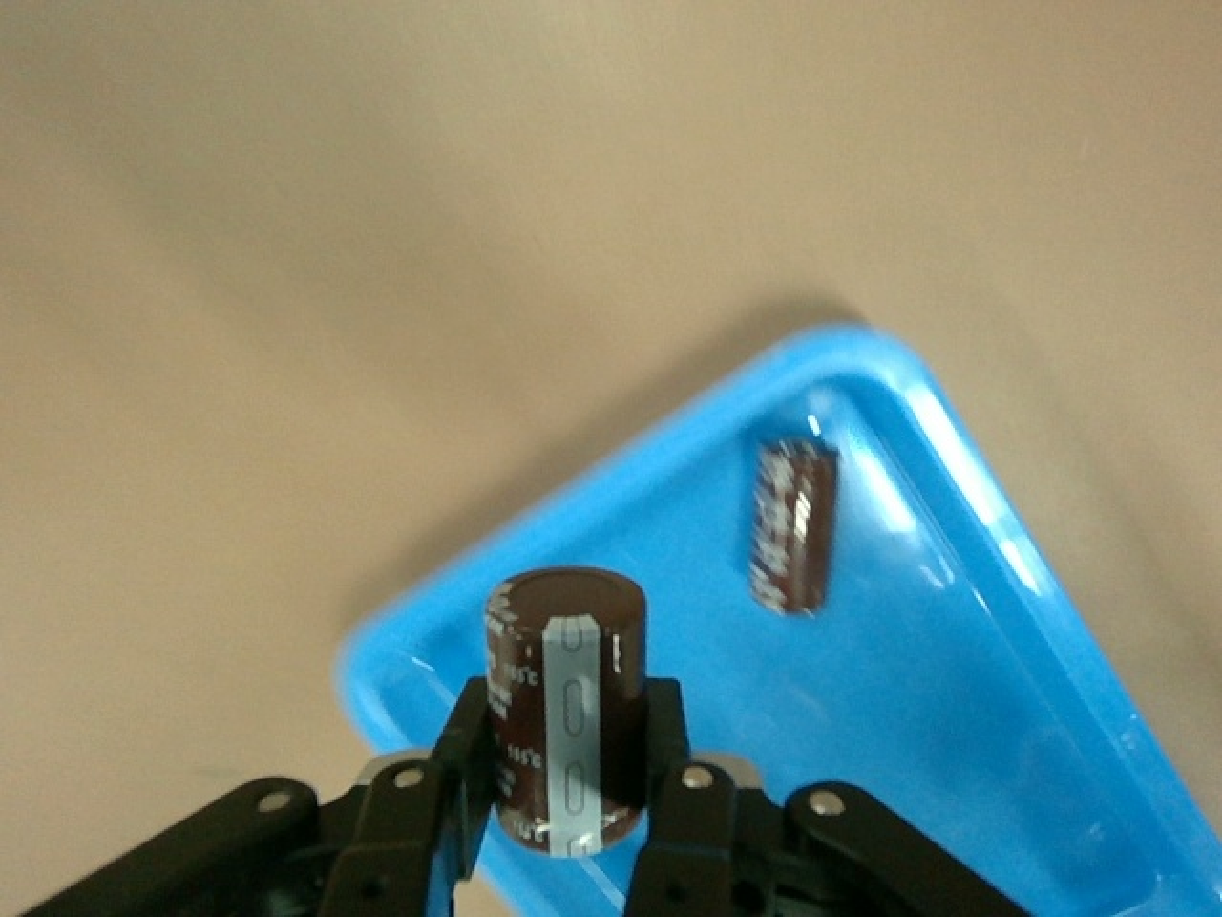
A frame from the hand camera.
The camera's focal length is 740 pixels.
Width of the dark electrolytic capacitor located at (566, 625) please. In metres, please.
0.027
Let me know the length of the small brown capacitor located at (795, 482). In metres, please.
0.064
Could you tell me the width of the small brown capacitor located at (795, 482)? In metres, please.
0.027
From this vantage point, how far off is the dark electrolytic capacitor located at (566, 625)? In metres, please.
0.121
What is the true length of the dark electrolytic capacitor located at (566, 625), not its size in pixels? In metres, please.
0.050
